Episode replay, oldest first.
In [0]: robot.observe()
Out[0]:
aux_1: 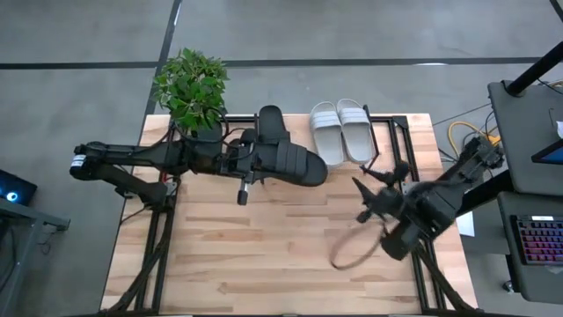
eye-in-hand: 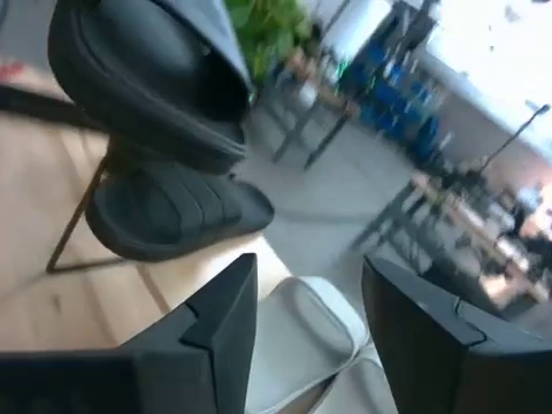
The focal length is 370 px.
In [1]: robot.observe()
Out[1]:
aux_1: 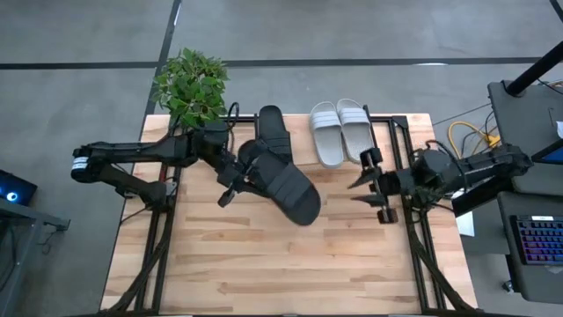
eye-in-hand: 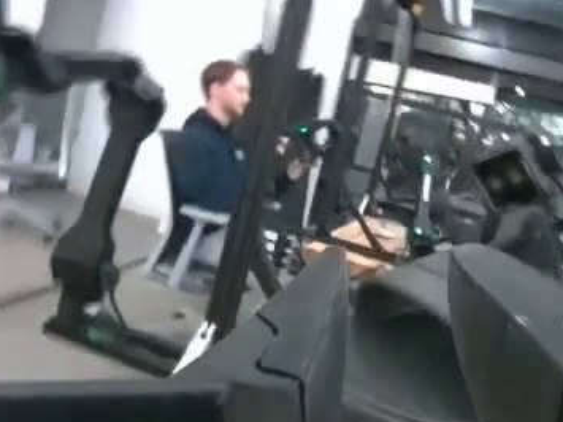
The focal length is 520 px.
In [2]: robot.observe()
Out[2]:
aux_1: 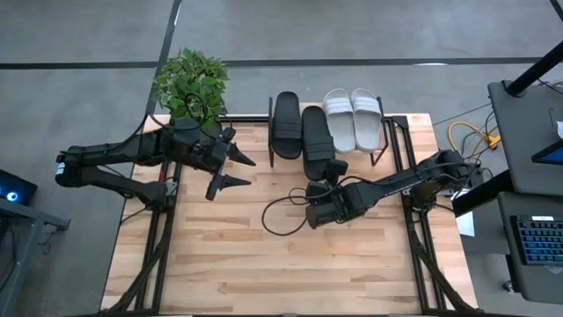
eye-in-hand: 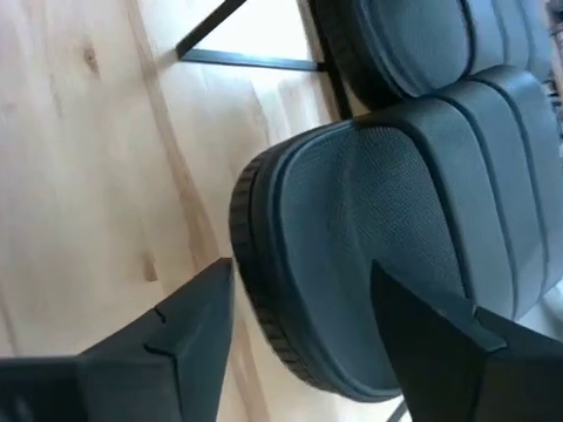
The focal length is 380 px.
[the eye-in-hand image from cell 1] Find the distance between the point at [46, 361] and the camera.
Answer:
8.1ft.
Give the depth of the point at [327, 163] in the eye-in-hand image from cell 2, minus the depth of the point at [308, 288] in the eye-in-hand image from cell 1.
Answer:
0.1ft.
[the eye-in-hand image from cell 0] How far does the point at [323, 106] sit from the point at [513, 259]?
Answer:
6.8ft.
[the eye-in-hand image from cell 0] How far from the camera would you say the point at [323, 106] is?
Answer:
11.9ft.
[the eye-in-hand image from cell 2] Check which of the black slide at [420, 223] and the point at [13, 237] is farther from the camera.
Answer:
The point at [13, 237].
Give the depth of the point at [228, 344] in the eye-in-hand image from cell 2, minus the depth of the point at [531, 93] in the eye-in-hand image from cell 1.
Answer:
-13.1ft.
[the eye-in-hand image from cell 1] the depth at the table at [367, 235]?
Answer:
6.7ft.
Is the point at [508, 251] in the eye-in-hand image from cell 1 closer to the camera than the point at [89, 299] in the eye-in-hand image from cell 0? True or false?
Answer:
True.
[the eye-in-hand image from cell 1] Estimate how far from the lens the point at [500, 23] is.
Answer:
13.4ft.
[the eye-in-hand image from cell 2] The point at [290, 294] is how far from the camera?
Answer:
0.3ft.
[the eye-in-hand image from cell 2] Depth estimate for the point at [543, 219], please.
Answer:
0.5ft.
